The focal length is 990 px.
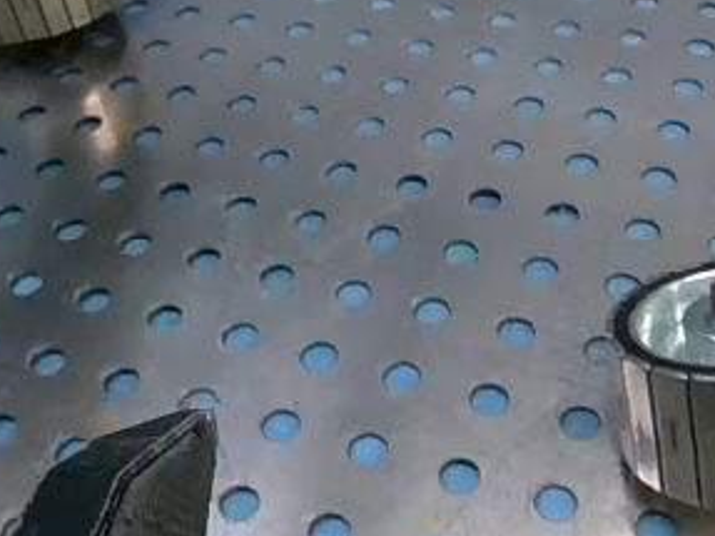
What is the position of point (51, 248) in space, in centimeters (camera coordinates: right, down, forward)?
(-6.2, -0.4, 20.0)

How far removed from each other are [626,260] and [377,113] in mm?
68

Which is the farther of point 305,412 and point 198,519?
point 305,412

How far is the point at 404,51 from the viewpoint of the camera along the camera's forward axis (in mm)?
233

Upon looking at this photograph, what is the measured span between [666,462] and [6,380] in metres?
0.115

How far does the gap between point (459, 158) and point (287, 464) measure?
79mm

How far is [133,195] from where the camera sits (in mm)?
208

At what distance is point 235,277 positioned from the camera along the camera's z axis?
187 mm

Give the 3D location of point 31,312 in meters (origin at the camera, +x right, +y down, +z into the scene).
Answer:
(-0.062, 0.009, 0.187)

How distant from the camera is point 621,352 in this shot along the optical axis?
13.3 centimetres

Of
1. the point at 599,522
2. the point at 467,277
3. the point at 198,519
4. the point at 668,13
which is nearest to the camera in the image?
the point at 198,519

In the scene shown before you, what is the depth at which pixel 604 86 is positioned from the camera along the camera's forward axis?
0.215m

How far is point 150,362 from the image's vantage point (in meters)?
0.175

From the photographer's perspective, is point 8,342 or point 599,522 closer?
point 599,522

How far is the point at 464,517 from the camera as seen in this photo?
0.476 ft

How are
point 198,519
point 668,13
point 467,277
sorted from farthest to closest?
point 668,13
point 467,277
point 198,519

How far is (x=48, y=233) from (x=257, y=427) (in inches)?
2.79

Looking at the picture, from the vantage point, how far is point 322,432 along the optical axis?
16.0 centimetres

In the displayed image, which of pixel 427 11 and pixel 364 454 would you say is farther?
pixel 427 11

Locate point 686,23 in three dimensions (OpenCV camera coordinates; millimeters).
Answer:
(76, -56, 227)

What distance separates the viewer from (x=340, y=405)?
0.163m

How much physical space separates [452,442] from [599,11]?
0.414 ft
